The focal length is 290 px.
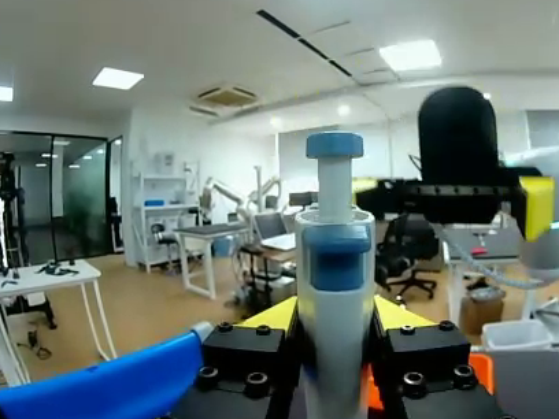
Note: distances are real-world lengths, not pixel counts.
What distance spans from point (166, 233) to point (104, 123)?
9.448 ft

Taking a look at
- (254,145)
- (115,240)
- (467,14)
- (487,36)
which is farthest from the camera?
(254,145)

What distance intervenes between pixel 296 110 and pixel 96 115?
384.2 centimetres

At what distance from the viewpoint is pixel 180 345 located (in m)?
0.27

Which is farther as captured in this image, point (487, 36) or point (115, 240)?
point (115, 240)

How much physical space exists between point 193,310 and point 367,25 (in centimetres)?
322.3

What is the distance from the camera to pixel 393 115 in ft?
15.79

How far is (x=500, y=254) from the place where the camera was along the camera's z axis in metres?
1.35

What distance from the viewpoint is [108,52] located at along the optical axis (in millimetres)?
2394

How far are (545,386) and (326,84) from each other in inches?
159.18

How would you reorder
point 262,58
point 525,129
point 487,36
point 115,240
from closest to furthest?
point 487,36
point 262,58
point 525,129
point 115,240

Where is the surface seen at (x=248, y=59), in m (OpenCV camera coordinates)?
(-0.402, -1.655, 2.946)

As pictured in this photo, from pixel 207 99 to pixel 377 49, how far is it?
8.809 ft

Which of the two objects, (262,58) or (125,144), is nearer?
(262,58)

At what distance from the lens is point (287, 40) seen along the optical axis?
8.287ft

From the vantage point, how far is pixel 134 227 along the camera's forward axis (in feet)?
14.38

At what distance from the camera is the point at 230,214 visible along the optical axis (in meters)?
3.91

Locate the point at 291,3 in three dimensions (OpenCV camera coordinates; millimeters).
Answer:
(20, -1622, 1891)

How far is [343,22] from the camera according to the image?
7.023 feet

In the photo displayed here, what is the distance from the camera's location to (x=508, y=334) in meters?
1.25

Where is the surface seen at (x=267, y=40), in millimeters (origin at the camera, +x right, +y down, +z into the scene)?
(-175, -1642, 2515)

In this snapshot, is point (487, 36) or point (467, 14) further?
point (487, 36)

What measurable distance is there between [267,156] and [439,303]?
5099mm
